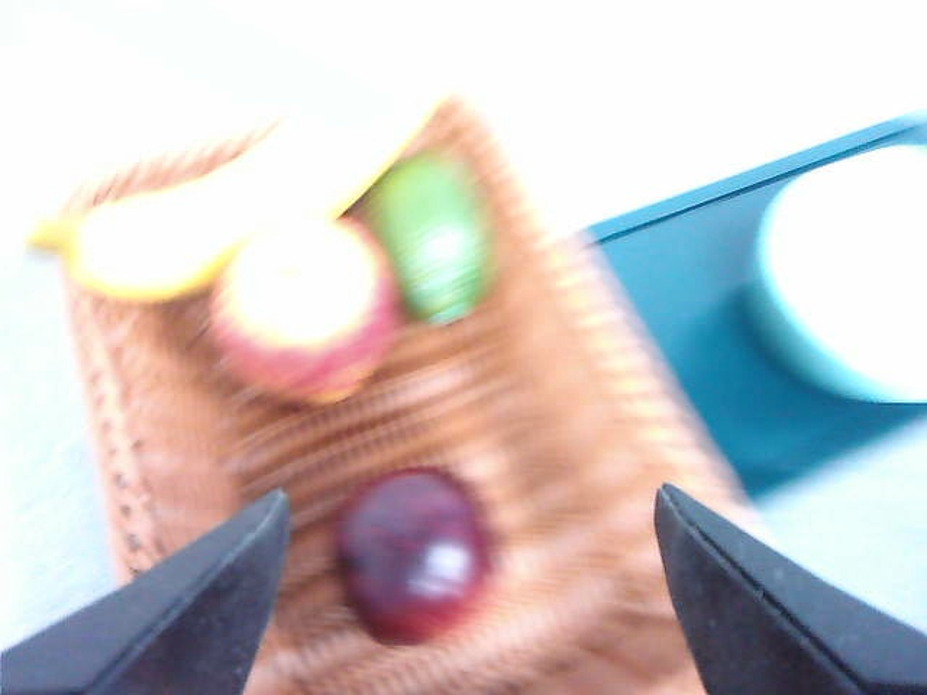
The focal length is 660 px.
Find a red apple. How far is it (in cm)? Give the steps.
Location: (307, 310)
Edges: (214, 336), (397, 296)
Apparent size = √((397 - 214)² + (336 - 296)²) = 187 px
Real size ≈ 7.4 cm
Depth = focal length × real size / apparent size = 660 × 7.4 / 187 = 26.1 cm
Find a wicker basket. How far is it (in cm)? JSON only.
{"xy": [545, 398], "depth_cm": 29.4}
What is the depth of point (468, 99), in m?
0.312
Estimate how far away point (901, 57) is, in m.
0.429
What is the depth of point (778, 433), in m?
0.309
